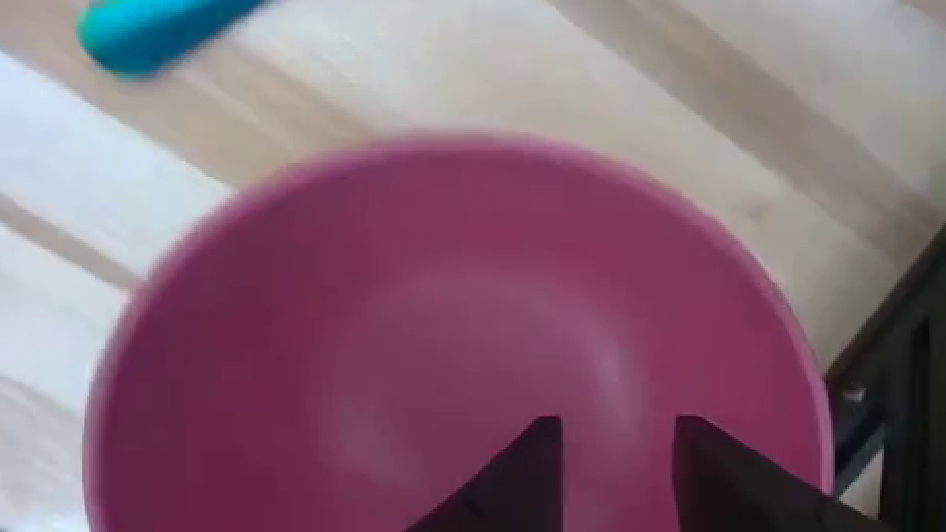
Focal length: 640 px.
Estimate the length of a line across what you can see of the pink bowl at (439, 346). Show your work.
Physical size ≈ 14.9 cm
Edges: (131, 303), (830, 478)
Apparent size = √((830 - 131)² + (478 - 303)²) = 721 px
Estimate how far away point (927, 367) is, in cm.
18.2
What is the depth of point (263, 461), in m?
0.166
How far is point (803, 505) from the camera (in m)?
0.072
